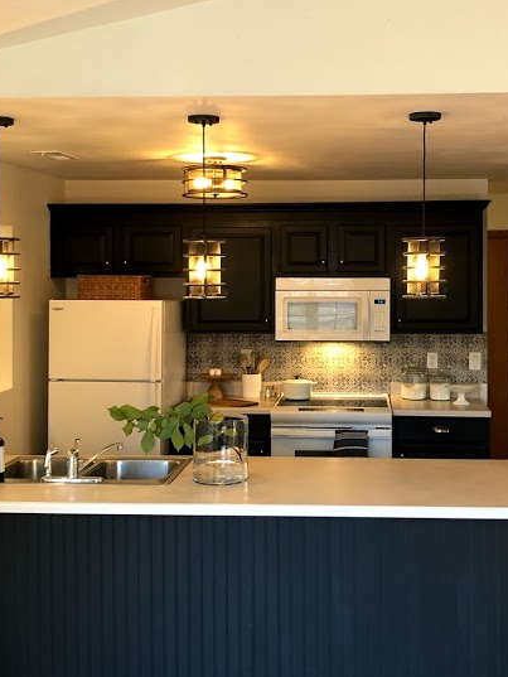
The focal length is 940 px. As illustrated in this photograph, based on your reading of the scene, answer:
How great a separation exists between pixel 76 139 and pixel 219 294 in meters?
1.16

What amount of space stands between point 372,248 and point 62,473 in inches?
108

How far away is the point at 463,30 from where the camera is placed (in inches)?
129

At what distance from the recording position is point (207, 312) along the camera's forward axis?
21.2 ft

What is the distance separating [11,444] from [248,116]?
2.94 meters

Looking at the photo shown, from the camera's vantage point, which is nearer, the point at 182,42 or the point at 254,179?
the point at 182,42

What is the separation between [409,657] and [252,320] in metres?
3.10

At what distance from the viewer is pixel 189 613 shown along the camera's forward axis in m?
3.82

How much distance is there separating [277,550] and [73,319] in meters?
2.66

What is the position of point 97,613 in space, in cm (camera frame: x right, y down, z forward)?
(-62, 110, 385)

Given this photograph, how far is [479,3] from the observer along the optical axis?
3.26 m

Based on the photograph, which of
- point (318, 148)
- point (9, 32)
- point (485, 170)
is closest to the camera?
point (9, 32)

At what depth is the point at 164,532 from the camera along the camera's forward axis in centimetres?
382

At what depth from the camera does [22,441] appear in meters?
5.99

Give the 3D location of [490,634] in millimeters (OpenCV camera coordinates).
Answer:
(930, 1160, 3691)

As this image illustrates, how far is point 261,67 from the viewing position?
11.0ft

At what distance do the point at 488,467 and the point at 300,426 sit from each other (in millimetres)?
2025

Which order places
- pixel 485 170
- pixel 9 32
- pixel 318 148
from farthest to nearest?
pixel 485 170, pixel 318 148, pixel 9 32

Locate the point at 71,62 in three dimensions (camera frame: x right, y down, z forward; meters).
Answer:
(-0.67, -1.02, 3.45)

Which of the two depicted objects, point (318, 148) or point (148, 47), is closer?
point (148, 47)

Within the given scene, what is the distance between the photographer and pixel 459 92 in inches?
130

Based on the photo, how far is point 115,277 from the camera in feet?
20.0

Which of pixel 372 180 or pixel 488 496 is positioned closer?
pixel 488 496
